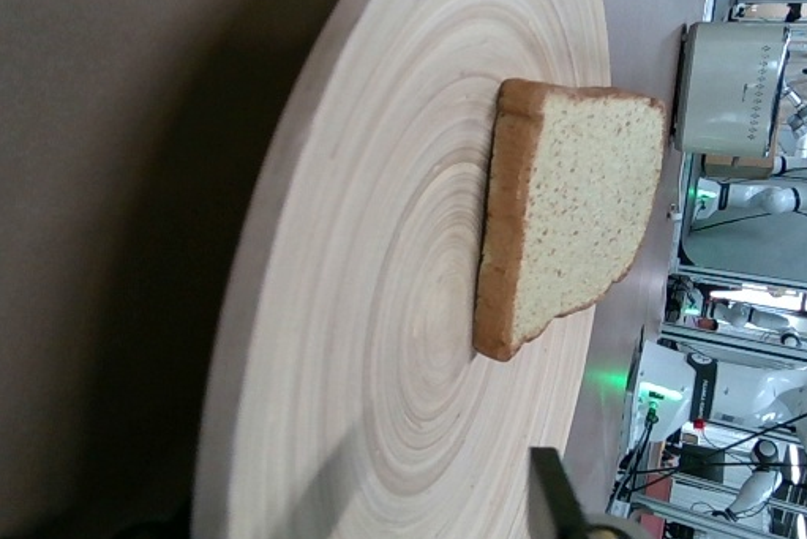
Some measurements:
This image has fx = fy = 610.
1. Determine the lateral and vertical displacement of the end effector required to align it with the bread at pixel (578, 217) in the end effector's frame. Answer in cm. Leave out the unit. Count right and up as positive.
+7.6, +6.2
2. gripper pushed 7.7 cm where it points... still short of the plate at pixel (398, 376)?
no
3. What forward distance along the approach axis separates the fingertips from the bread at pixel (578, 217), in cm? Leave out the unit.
11.9
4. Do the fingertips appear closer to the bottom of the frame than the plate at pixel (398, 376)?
yes
